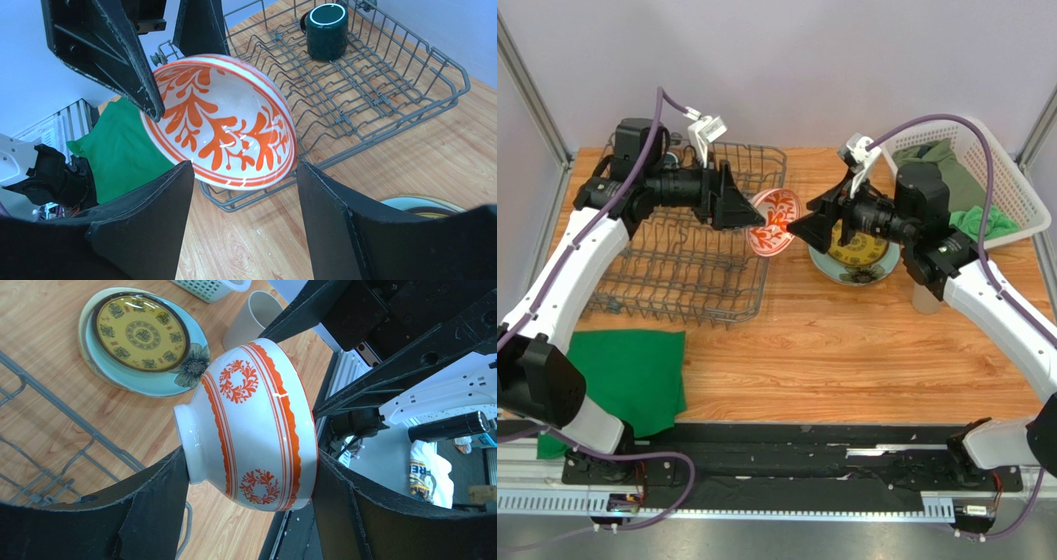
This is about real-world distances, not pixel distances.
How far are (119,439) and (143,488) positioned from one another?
347mm

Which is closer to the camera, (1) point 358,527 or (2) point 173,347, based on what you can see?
(1) point 358,527

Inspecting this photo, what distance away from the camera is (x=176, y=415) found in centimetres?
13.4

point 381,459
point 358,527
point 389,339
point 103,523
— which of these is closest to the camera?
point 103,523

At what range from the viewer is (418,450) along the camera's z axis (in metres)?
0.855

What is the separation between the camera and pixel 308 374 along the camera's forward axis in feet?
2.245

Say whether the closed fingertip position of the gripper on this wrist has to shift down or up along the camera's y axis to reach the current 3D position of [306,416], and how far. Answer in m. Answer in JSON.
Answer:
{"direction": "up", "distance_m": 0.022}

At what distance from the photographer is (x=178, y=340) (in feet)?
1.489

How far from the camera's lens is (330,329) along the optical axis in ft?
0.729

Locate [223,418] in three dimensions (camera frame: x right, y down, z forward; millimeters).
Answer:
(-14, -2, 124)

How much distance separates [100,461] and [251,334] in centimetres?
32.9

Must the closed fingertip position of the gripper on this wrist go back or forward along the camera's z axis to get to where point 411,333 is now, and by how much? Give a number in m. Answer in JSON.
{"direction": "forward", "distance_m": 0.028}

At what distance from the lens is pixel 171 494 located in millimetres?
109

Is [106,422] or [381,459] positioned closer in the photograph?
[106,422]

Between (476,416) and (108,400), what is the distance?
0.957m

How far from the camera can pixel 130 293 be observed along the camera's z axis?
1.382ft

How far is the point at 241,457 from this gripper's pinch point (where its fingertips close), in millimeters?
28

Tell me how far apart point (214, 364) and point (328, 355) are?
68.5 centimetres

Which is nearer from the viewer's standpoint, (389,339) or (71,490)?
(389,339)

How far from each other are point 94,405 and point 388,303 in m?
0.397

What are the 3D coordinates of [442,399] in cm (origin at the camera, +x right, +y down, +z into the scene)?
(35.3, -4.2, 46.1)

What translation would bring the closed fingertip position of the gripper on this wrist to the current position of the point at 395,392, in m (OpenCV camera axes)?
(0.114, -0.042, 0.047)

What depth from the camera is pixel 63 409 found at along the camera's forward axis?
299mm

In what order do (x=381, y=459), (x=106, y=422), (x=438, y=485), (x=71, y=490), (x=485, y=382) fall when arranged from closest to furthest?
1. (x=71, y=490)
2. (x=106, y=422)
3. (x=485, y=382)
4. (x=381, y=459)
5. (x=438, y=485)

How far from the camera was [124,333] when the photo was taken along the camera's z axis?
406mm

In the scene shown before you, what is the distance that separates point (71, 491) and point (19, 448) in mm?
81

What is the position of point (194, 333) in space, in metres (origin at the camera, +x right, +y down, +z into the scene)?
(-0.108, -0.168, 0.473)
